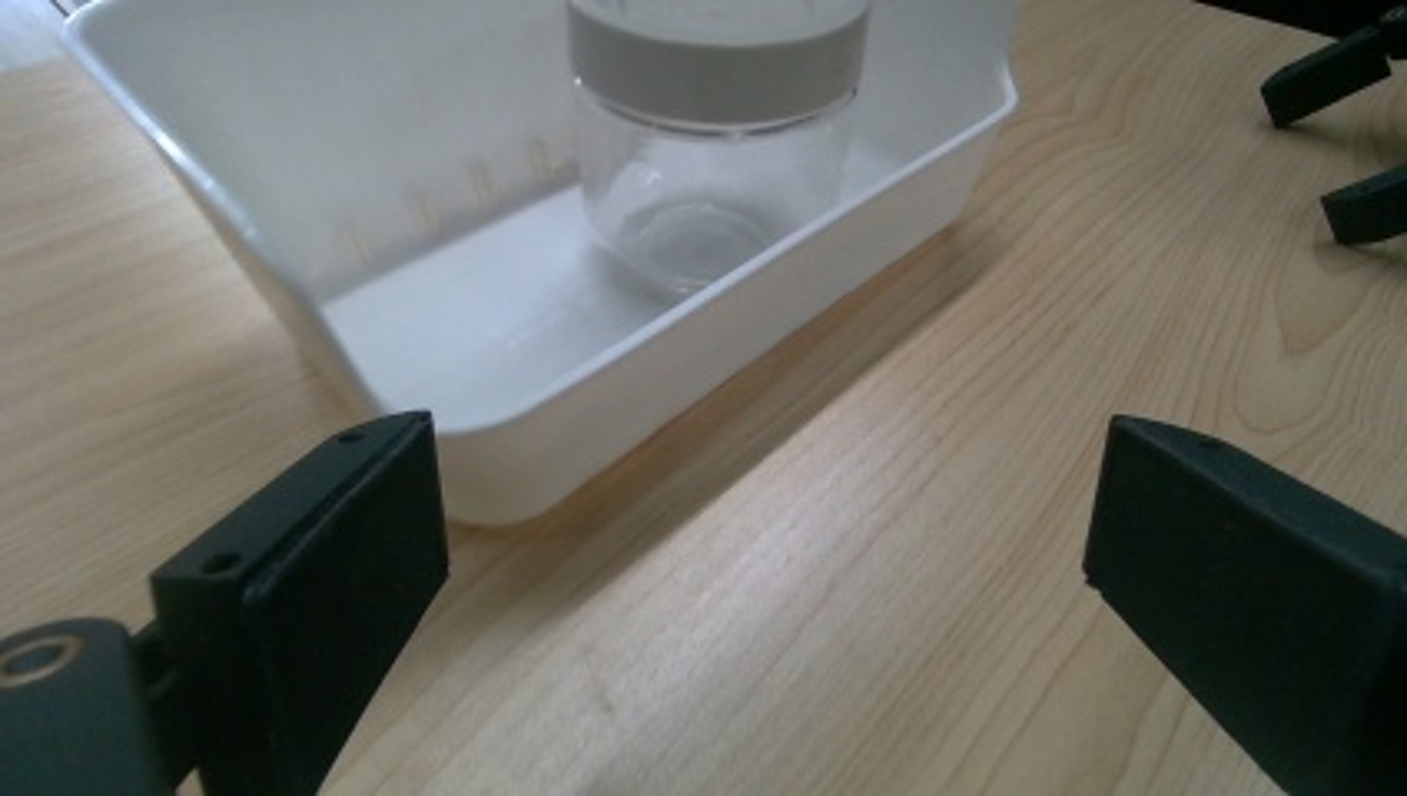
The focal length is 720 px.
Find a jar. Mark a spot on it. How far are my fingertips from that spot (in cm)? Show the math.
Where the fingertips would meet: at (768, 439), depth ≈ 11.2 cm
Jar: at (715, 77), depth ≈ 16.3 cm
Forward = object depth - fingertip depth = 16.3 - 11.2 = 5.1 cm
Right of the fingertips ≈ -0.7 cm
Down from the fingertips ≈ -7.9 cm
Straight-line distance = √(forward² + right² + down²) = √(5.1² + (-0.7)² + (-7.9)²) = 9.4 cm
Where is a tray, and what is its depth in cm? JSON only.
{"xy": [353, 124], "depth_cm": 22.0}
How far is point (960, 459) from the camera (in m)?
0.197
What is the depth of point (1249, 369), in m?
0.221
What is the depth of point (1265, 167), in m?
0.303
